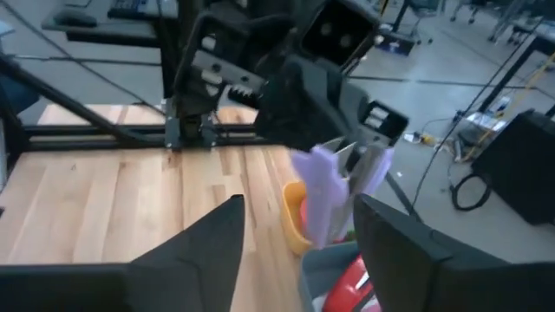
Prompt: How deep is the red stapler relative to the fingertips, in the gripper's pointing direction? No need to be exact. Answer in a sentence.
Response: The approach depth from the fingertips to the red stapler is about 10 inches.

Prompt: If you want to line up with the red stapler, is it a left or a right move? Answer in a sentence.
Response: For alignment with the red stapler, the direction of travel is right.

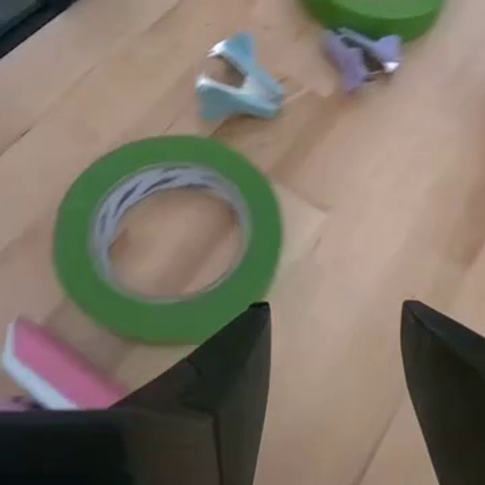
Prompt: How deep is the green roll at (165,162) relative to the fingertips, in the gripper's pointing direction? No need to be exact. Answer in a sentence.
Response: The approach depth from the fingertips to the green roll at (165,162) is about 6 inches.

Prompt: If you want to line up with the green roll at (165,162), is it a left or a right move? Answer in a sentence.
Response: For alignment with the green roll at (165,162), the direction of travel is left.

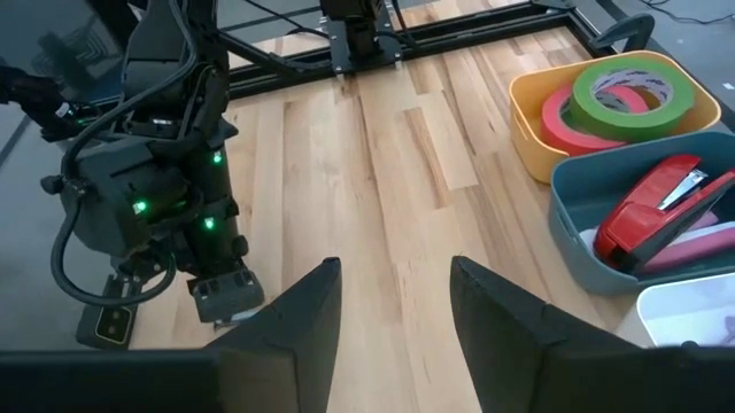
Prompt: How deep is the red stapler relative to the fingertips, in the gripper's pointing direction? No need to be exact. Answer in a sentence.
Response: The approach depth from the fingertips to the red stapler is about 10 inches.

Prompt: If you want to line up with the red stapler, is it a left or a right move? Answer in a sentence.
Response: For alignment with the red stapler, the direction of travel is right.

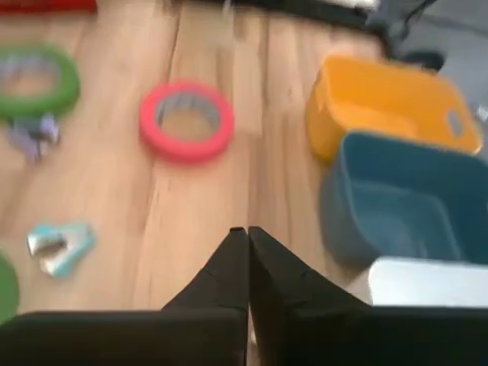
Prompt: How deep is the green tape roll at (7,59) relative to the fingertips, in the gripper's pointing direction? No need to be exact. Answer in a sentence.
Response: The approach depth from the fingertips to the green tape roll at (7,59) is about 13 inches.

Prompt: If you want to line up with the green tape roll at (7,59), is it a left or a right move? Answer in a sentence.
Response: For alignment with the green tape roll at (7,59), the direction of travel is left.

